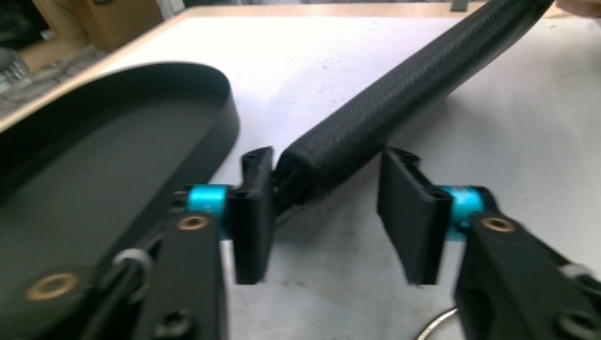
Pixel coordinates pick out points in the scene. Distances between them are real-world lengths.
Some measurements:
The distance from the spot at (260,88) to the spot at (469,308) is 250 mm.
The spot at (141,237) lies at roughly 147 mm from the camera.
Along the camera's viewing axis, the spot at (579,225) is 148 mm out.
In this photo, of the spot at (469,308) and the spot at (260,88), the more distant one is the spot at (260,88).
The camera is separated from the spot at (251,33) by 397 mm.
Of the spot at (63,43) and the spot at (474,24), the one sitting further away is the spot at (63,43).
